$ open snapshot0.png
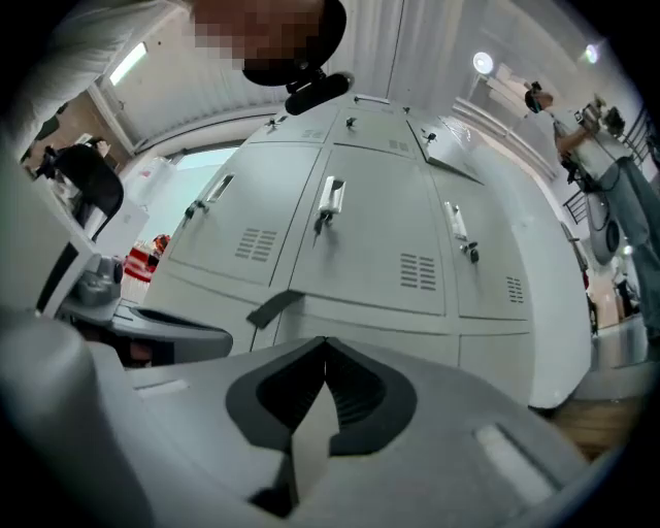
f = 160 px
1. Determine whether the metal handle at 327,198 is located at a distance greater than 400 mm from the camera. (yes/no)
No.
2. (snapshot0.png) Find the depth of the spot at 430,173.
From where the picture was taken, the spot at 430,173 is about 353 mm away.
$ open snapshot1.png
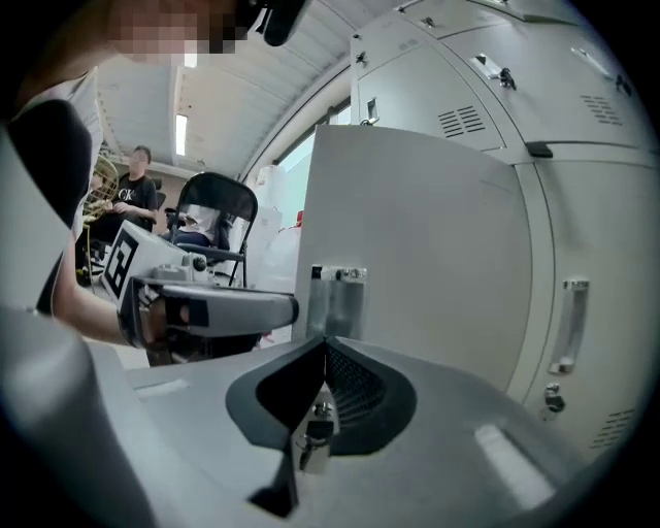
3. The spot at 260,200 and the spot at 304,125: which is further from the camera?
For the spot at 260,200 versus the spot at 304,125, the deeper object is the spot at 304,125.
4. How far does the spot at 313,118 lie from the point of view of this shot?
Seen from the camera, the spot at 313,118 lies at a depth of 1701 mm.
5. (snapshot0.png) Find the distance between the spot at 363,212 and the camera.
In camera coordinates, the spot at 363,212 has a depth of 288 mm.
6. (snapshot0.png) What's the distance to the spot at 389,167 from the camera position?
The distance from the camera to the spot at 389,167 is 351 mm.
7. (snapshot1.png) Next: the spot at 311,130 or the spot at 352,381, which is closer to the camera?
Looking at the spot at 311,130 and the spot at 352,381, what sits nearer the lens is the spot at 352,381.
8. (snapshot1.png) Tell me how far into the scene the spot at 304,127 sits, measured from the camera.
The z-distance from the camera to the spot at 304,127 is 1849 mm.
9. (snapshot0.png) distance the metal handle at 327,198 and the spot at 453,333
Taking depth into account, the metal handle at 327,198 and the spot at 453,333 are 333 mm apart.
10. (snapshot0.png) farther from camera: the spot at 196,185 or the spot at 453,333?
Of the two, the spot at 196,185 and the spot at 453,333, the farther is the spot at 196,185.
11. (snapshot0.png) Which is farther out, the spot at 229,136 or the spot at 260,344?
Looking at the spot at 229,136 and the spot at 260,344, the one further back is the spot at 229,136.
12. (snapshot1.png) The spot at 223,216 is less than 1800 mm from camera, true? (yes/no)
Yes.
